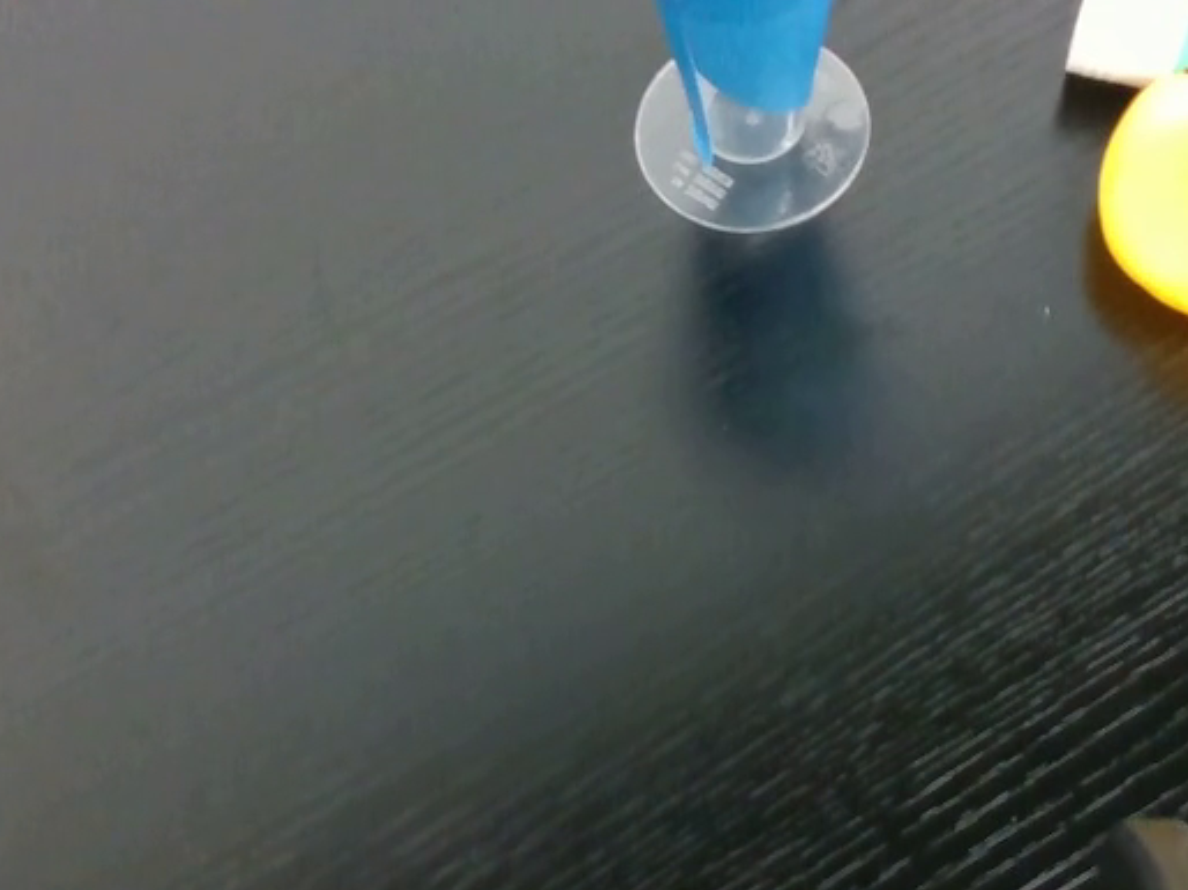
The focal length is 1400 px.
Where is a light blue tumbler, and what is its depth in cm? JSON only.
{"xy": [754, 121], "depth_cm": 29.5}
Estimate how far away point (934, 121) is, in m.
0.315
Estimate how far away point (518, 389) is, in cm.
30.0
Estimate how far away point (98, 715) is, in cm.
28.1
